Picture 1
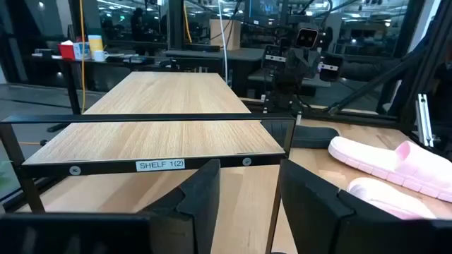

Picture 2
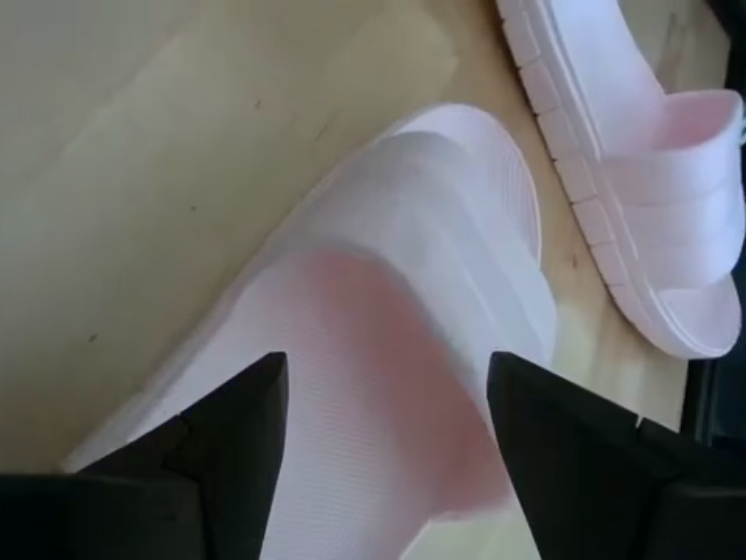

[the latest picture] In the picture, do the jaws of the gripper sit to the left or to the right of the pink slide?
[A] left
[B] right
A
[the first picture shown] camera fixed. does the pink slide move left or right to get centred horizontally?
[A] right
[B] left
B
